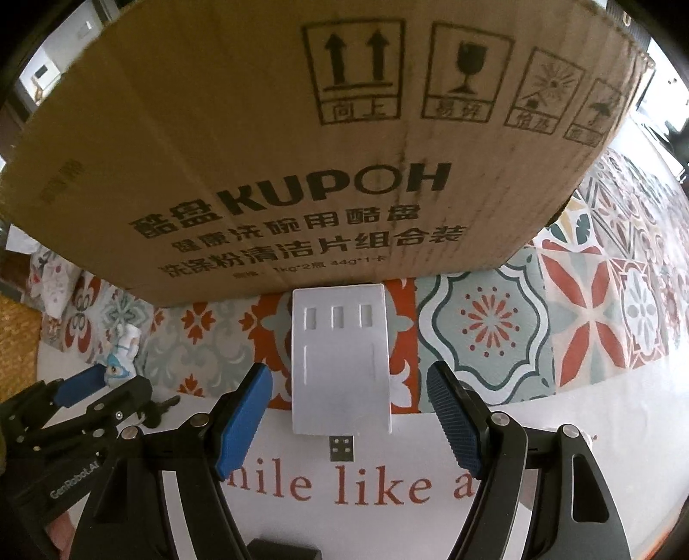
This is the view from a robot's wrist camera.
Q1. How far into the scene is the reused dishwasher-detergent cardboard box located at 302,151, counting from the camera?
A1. 5.4 cm

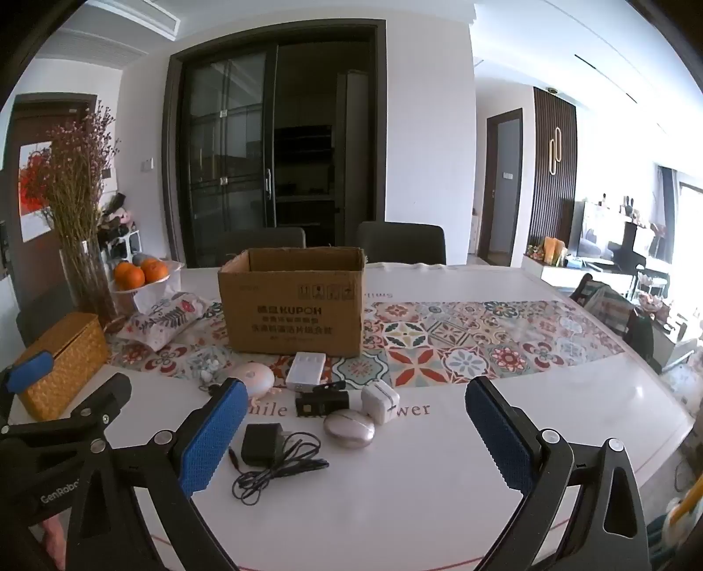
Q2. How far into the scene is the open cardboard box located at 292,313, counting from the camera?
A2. 40.6 cm

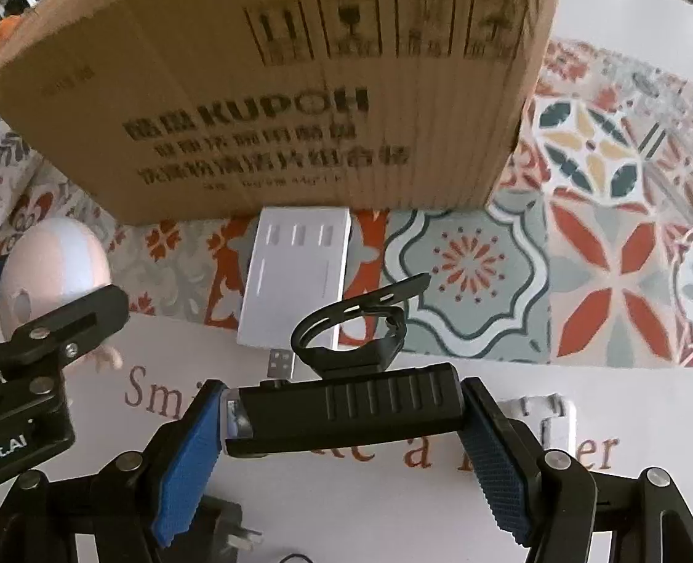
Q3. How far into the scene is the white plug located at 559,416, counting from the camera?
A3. 12.0 cm

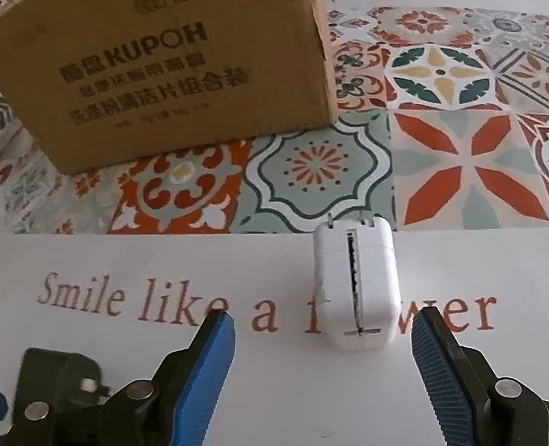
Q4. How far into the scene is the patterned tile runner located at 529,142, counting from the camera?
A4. 19.7 cm

